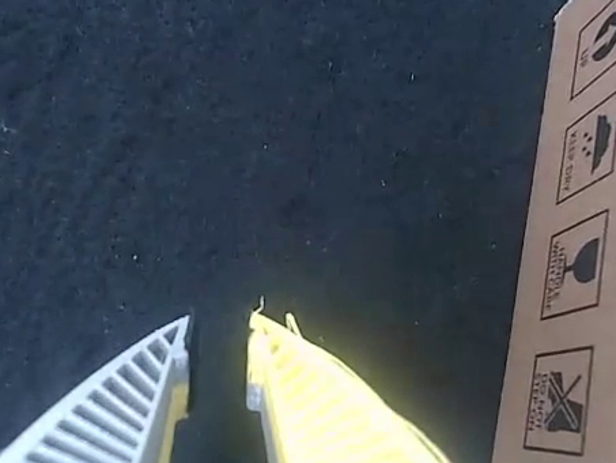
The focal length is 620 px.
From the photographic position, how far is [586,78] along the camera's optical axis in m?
0.17

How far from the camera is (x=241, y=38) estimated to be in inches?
7.10

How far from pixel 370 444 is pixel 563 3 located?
16.7 cm

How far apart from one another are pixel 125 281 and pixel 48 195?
31mm

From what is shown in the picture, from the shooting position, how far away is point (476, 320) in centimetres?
16.7

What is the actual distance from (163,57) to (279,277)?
0.232ft

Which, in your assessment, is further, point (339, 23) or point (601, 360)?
point (339, 23)

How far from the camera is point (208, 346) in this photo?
153 mm

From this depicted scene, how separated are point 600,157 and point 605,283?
0.111ft

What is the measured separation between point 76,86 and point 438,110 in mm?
103

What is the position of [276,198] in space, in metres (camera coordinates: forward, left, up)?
(0.168, 0.009, 0.009)

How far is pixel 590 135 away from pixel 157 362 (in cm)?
11.6

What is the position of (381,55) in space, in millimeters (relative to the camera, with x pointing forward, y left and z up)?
(187, -22, 52)

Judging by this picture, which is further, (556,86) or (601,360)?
(556,86)

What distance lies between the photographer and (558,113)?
0.585ft

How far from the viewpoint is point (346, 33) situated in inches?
7.36

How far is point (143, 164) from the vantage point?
164mm

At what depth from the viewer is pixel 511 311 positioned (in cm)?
17.0

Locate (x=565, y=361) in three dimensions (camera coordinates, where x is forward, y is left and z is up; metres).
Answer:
(0.136, -0.055, -0.028)

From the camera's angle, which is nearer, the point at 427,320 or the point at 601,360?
the point at 601,360

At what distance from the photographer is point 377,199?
173 mm
